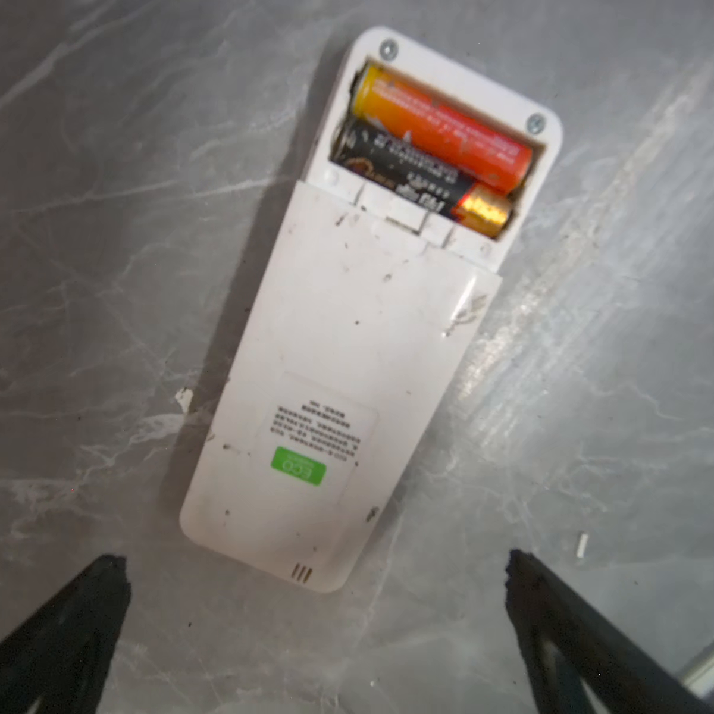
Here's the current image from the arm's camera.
- wondering how long the orange battery near column 389, row 102 is
Give it in cm. Number only.
= 4.3
- What's the depth to the orange battery near column 389, row 102? Give it in cm. Number only.
= 9.1
- Say the depth of the black-and-gold battery near column 385, row 159. Give it in cm. Number only.
= 9.4
